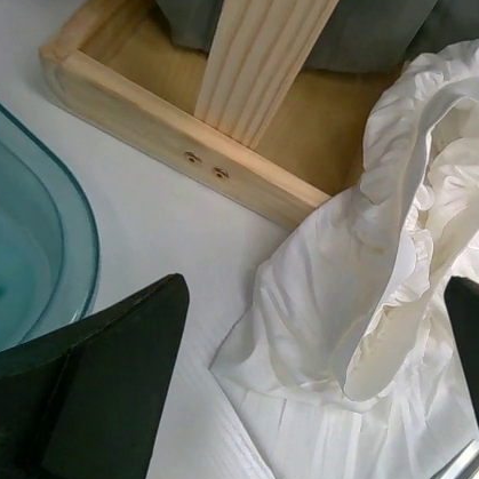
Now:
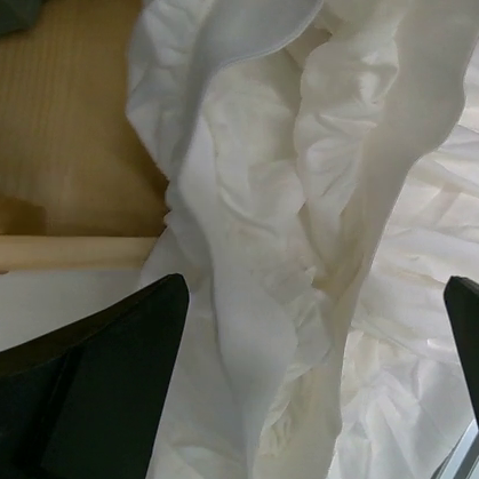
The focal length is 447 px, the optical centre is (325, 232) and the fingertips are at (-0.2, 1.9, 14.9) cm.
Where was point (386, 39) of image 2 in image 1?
out of view
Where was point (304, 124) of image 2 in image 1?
[443, 168]
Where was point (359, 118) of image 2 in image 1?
[474, 176]
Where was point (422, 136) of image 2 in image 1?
out of view
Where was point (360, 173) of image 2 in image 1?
[466, 203]
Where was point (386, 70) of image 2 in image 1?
out of view
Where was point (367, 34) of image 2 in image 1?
out of view
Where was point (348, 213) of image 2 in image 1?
[448, 227]
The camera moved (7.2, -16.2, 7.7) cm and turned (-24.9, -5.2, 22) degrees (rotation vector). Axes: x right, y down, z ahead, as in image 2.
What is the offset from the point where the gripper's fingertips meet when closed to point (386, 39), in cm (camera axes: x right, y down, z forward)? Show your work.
Match in image 1: out of view, so can't triangulate
Estimated depth ≈ 16.3 cm
Right of the camera = (x - centre x) * depth / focal length = (386 - 325) * 16.3 / 447 = 2.2 cm
Down from the camera = (y - centre y) * depth / focal length = (39 - 232) * 16.3 / 447 = -7.0 cm
Offset = (right, down, depth) - fingertips = (2.2, -7.0, 16.3) - (-0.2, 1.9, 14.9) = (2.4, -8.9, 1.4) cm
Would the fingertips close on that exact spot? no
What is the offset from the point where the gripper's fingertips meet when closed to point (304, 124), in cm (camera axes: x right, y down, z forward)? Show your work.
Match in image 1: (443, 168)
Lens distortion: small
With the camera's turn undone = (443, 168) rotated by (24.9, 5.2, -22) degrees = (433, -122)
Disparity in y = -122 - 124 = -246 px
Pixels from centre = -122 - 232 = -354 px
Depth = (focal length * move down - pixels from centre * move ahead) / disparity = (447 * (-16.2) - (-354) * 7.7) / (-246) = (-7241.4 - (-2725.8)) / (-246) = -4515.6 / (-246) = 18.4 cm
Right of the camera = (x - centre x) * depth / focal length = (304 - 325) * 18.4 / 447 = -0.9 cm
Down from the camera = (y - centre y) * depth / focal length = (124 - 232) * 18.4 / 447 = -4.4 cm
Offset = (right, down, depth) - fingertips = (-0.9, -4.4, 18.4) - (-0.2, 1.9, 14.9) = (-0.7, -6.3, 3.5) cm
Would the fingertips close on that exact spot? no
